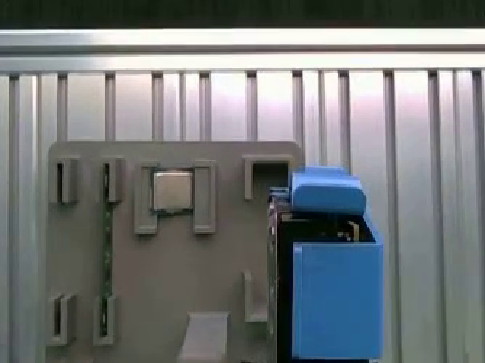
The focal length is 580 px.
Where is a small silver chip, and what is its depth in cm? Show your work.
Position in the image: (170, 183)
Endpoints: (172, 172), (172, 212)
Size in the image = 212 − 172 = 40 px
Real size ≈ 3.3 cm
Depth = focal length × real size / size in the image = 580 × 3.3 / 40 = 47.9 cm
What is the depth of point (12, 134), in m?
0.47
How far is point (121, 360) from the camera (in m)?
0.46
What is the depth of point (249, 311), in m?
0.45
